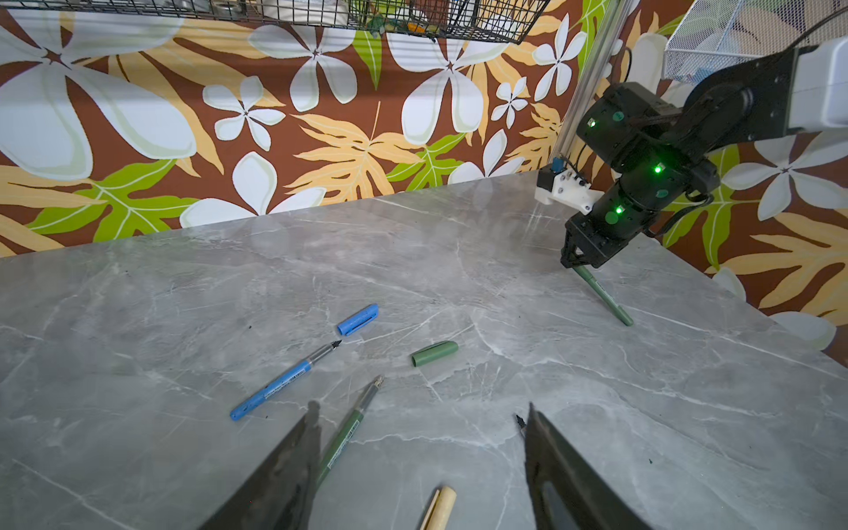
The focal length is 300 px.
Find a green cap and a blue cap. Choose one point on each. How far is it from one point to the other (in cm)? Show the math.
Green cap: at (436, 354), depth ≈ 35.3 cm
Blue cap: at (358, 319), depth ≈ 37.4 cm
Offset in the image plane ≈ 10.3 cm
Depth offset = 37.4 − 35.3 = 2.1 cm
Straight-line distance = √(offset in the image plane² + depth offset²) = √(10.3² + 2.1²) = 10.5 cm
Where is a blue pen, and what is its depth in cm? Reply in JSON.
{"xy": [285, 383], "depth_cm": 31.1}
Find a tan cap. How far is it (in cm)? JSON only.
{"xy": [442, 504], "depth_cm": 25.1}
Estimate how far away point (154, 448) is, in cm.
26.3
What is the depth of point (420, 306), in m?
0.414
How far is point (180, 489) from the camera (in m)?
0.246
